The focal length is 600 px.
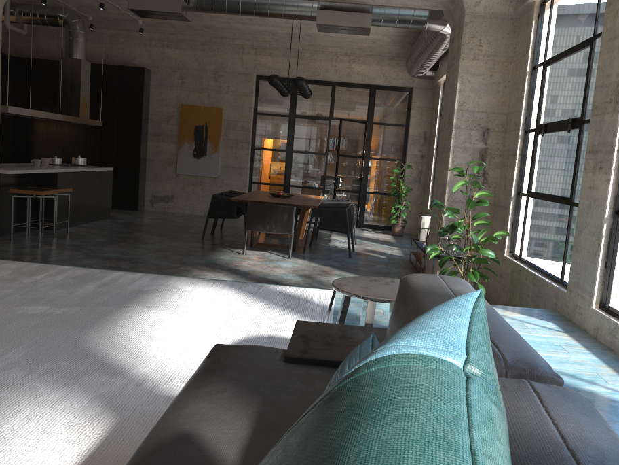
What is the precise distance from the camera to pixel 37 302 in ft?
11.8

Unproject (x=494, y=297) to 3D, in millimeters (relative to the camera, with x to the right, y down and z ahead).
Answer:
(1979, 693, 6392)

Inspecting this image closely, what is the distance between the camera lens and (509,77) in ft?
21.3

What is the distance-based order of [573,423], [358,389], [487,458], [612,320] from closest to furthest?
[487,458] → [358,389] → [573,423] → [612,320]

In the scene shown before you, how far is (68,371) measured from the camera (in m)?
2.57

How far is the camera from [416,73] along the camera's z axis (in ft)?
36.9

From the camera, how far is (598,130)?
406 cm

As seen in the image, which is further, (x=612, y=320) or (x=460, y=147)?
(x=460, y=147)

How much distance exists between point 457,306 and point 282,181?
41.7 ft

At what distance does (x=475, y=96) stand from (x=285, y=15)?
2704mm

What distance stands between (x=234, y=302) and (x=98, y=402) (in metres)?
1.72

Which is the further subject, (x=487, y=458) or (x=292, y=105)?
(x=292, y=105)

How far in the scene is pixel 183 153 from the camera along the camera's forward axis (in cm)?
1316

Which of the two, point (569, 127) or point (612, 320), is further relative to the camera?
point (569, 127)

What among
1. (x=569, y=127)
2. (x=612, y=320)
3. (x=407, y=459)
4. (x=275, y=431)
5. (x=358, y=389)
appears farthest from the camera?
(x=569, y=127)

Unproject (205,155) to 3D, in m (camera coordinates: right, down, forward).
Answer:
(-2.26, -1.67, 13.13)

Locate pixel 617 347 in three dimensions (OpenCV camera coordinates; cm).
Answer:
(183, 68, 352)

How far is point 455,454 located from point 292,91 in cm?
976

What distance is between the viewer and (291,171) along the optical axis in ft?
43.7

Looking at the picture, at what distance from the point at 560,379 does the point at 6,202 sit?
29.2 ft

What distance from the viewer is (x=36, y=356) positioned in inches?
107

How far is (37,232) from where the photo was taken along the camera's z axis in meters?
9.07

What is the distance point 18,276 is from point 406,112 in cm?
1014
